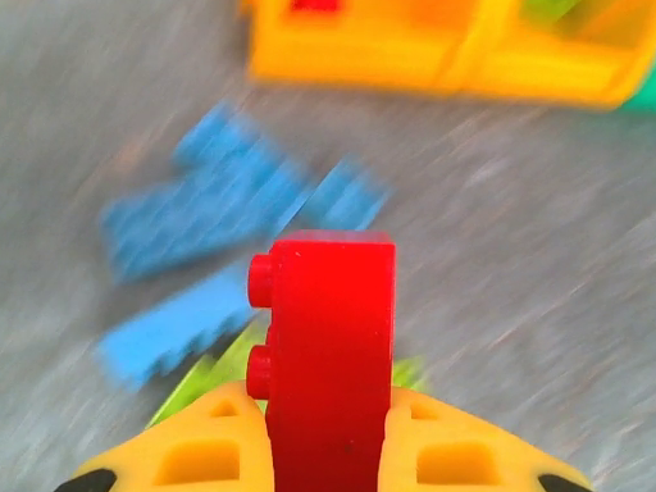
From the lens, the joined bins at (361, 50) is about 0.251 m away.
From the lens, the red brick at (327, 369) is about 0.078 m away.
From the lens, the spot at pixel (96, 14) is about 0.251 m away.
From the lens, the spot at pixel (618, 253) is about 0.334 m away.
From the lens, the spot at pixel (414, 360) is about 0.272 m away.
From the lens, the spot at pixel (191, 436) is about 0.073 m away.
